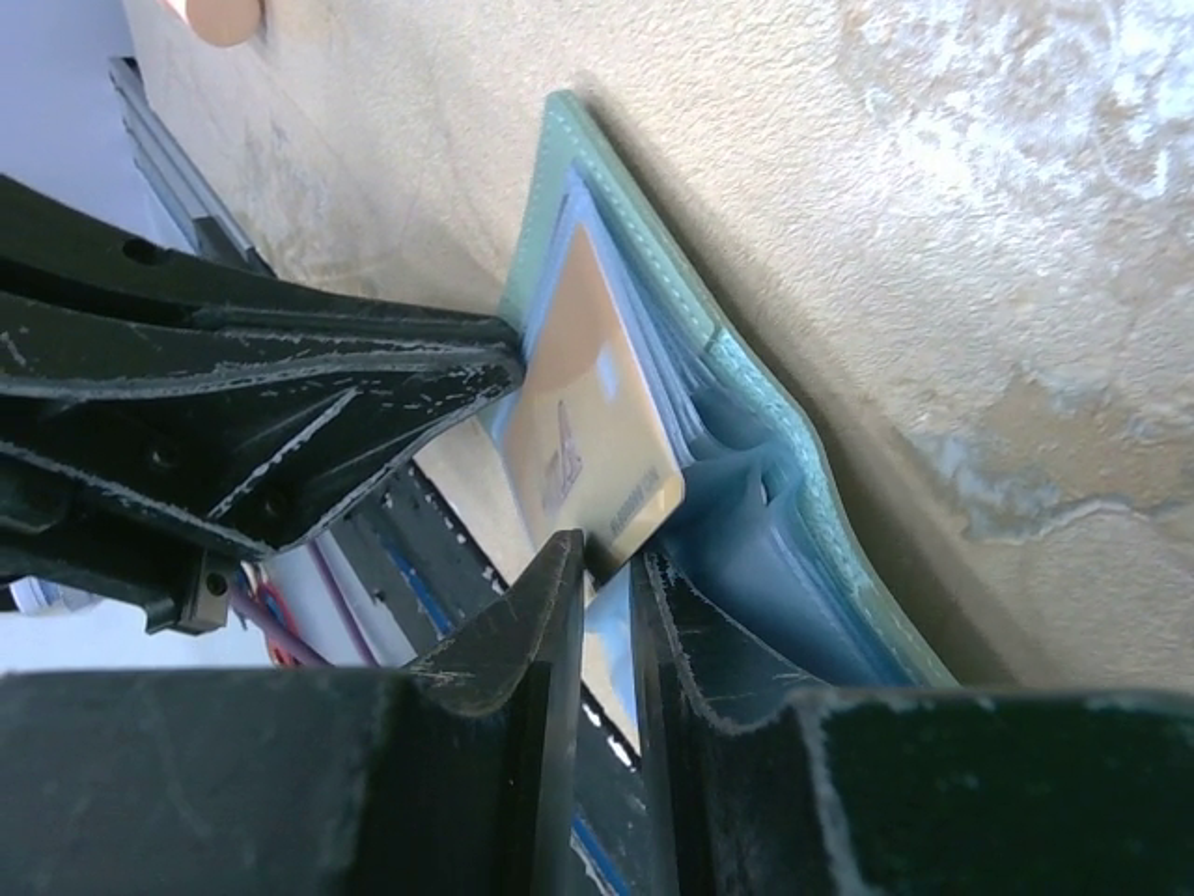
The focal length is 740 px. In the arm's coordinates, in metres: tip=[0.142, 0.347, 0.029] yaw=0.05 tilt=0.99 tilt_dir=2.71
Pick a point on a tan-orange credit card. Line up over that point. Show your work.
Tan-orange credit card: pixel (590, 458)
Going straight down, the gripper lands at: (604, 547)
Offset right in the picture ~ -0.005 m
Offset up in the picture ~ 0.017 m
Picture right, in the arm's axes = (cos(yaw), sin(yaw)) = (cos(0.05), sin(0.05)) = (0.999, 0.050)
Picture up, in the arm's axes = (-sin(yaw), cos(yaw)) = (-0.050, 0.999)
Move = offset right * picture right + offset up * picture up = -0.005 * (0.999, 0.050) + 0.017 * (-0.050, 0.999) = (-0.006, 0.017) m
Goal = tip + move = (0.142, 0.347) + (-0.006, 0.017) = (0.136, 0.364) m
Distance to move = sqrt((-0.006)**2 + 0.017**2) = 0.018 m
Lined up before the move (within 0.02 m)? 0.018 < 0.02, so yes
